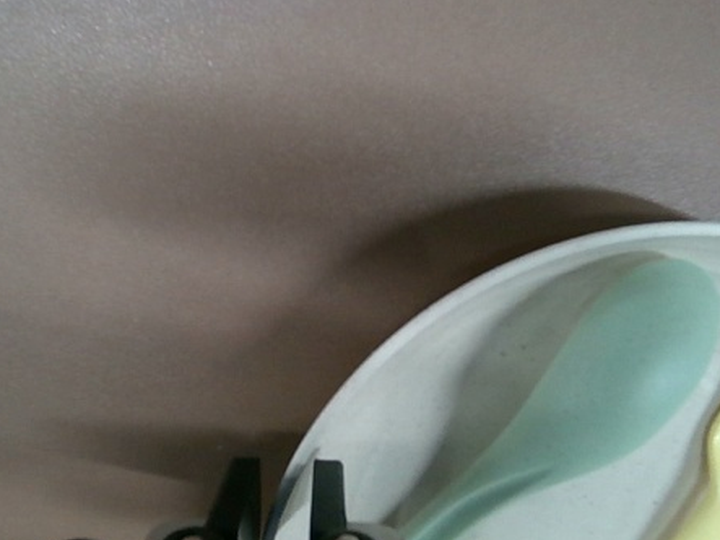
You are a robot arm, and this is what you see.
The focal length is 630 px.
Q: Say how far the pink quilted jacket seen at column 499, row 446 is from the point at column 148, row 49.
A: This image doesn't seem to have a pink quilted jacket in it.
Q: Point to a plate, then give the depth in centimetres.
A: column 442, row 366, 16.2 cm
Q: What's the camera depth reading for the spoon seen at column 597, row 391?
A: 16.0 cm
